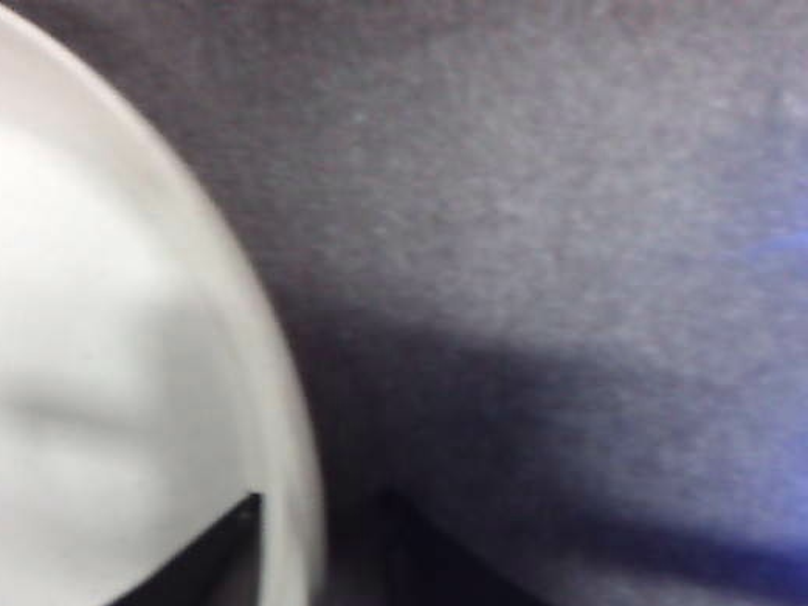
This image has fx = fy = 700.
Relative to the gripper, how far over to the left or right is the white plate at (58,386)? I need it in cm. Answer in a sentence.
Laterally, the white plate at (58,386) lies away from the gripper tips by 5.6cm left.
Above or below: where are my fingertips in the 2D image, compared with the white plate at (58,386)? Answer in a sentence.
In the 2D image, the fingertips are below the white plate at (58,386).
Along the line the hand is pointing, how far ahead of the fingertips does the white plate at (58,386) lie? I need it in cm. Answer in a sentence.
Ignoring sideways offset, the white plate at (58,386) is ahead of the fingertips along the tool axis by 2.5cm.
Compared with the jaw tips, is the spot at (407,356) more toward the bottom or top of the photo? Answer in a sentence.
The spot at (407,356) is closer to the top edge than the jaw tips.
